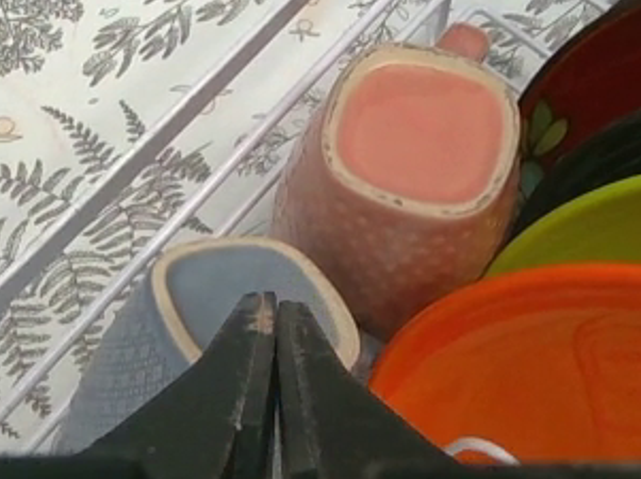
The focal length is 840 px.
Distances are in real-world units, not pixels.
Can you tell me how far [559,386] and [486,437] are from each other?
0.081 feet

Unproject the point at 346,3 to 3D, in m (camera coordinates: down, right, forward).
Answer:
(-0.094, 0.010, 0.330)

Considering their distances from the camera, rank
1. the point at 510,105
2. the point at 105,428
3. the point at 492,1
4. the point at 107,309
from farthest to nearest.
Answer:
the point at 492,1 → the point at 107,309 → the point at 510,105 → the point at 105,428

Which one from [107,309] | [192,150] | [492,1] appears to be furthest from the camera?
[492,1]

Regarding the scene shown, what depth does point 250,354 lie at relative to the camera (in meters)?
0.113

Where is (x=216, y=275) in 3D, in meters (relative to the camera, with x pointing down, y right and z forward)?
(0.008, -0.022, 0.176)

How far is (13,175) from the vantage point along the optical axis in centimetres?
29.2

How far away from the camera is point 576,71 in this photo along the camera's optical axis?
224mm

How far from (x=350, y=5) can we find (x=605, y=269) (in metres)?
0.199

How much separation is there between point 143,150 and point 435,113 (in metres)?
0.065

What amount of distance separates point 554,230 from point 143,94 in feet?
0.565

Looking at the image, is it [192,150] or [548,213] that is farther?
[192,150]

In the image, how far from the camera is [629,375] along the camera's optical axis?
0.172 m

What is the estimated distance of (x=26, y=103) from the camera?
302mm

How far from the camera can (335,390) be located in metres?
0.100

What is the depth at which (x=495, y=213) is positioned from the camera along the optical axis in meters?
0.188

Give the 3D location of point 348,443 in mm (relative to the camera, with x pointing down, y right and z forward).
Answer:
(20, 3, 83)

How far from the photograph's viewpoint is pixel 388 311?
209mm

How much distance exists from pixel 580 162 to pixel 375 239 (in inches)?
2.23

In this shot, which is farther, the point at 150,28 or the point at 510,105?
the point at 150,28

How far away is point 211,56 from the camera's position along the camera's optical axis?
31.6 cm

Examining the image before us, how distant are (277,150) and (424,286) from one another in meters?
0.122
